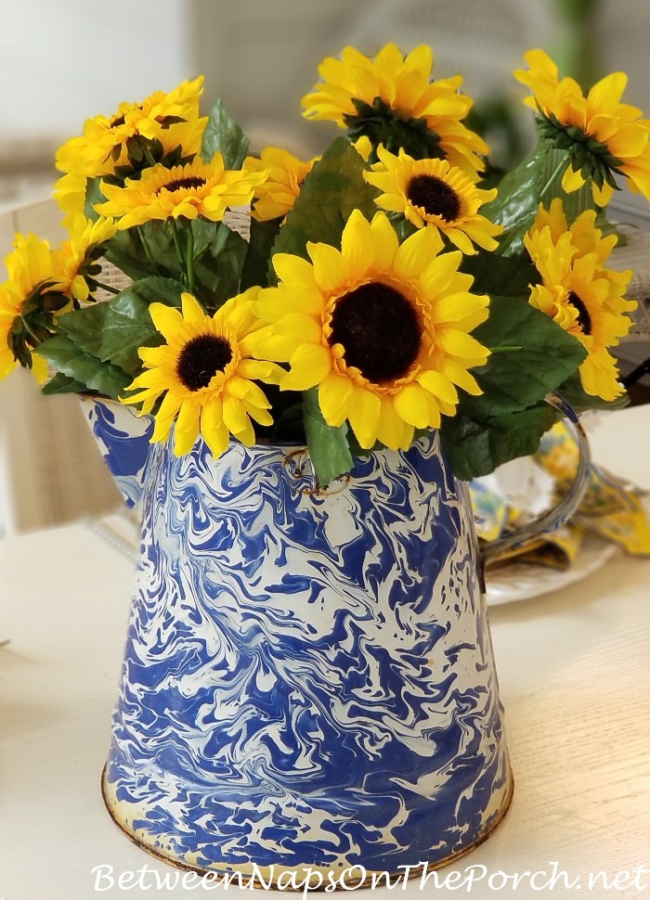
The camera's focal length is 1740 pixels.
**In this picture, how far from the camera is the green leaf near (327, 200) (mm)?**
949mm.

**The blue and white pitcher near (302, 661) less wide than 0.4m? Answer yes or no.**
Yes.

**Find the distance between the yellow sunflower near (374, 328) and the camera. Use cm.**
89.6cm.

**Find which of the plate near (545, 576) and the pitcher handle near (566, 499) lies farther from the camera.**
The plate.

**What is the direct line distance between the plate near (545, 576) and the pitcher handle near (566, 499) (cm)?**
29.8cm.

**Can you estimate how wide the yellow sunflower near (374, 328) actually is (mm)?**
125mm.

